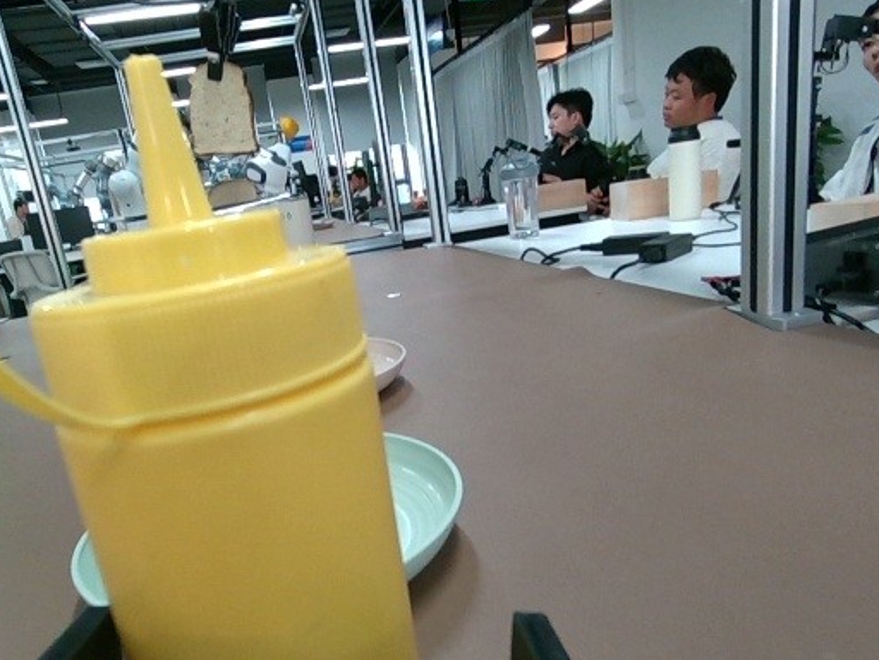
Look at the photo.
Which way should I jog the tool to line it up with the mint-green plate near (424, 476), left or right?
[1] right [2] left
1
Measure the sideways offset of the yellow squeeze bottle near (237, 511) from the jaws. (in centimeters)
1.1 cm left
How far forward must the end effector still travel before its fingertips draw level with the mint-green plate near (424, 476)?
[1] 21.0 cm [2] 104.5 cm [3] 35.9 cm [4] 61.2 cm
1
